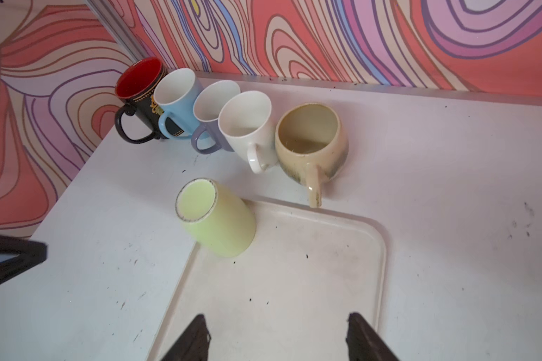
### With pixel x growing to the right, is the pale yellow cup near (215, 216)'s x-coordinate larger or smaller than the gripper's in the camera image?
Smaller

### If you cut the picture in two and binned the half without the blue mug near (177, 101), which half, right or left, did you bin?
Right

### With +z pointing forward from the camera, does the pale yellow cup have the lesser z coordinate compared with the purple mug near (215, 96)?
Yes

### If you slide a sheet of paper up over the printed photo from its bottom edge, which of the blue mug near (177, 101) or the pale yellow cup gets hidden first?
The pale yellow cup

